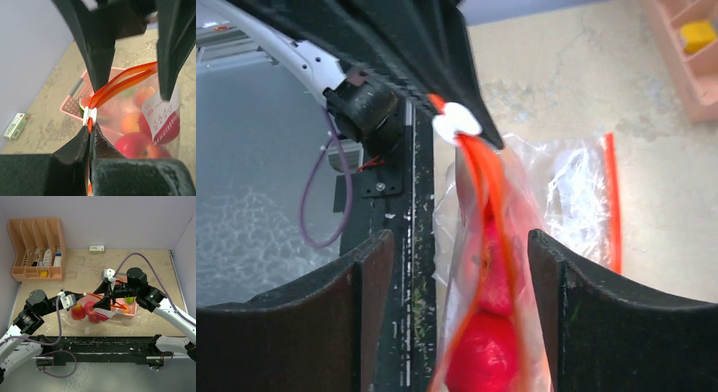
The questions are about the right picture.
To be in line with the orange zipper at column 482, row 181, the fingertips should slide 9 mm to the right.
